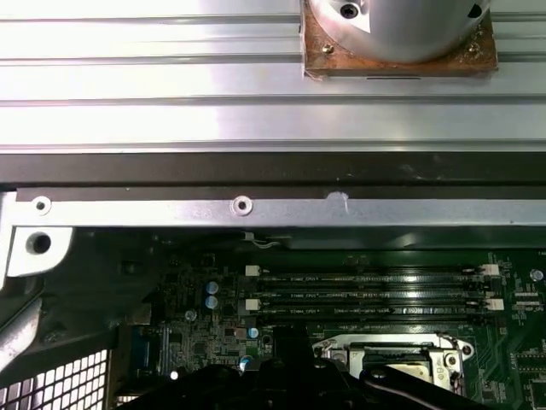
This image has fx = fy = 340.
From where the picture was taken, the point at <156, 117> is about 274 mm away.
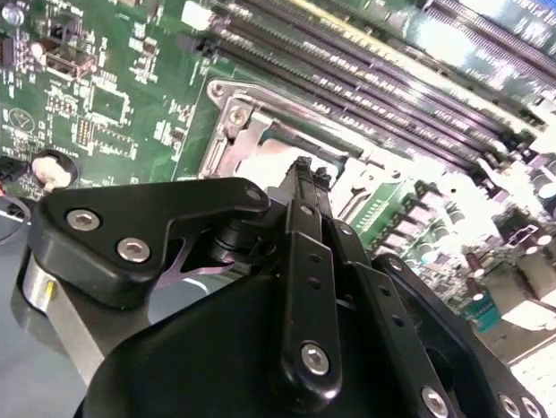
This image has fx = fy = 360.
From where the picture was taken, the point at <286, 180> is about 151 mm away.
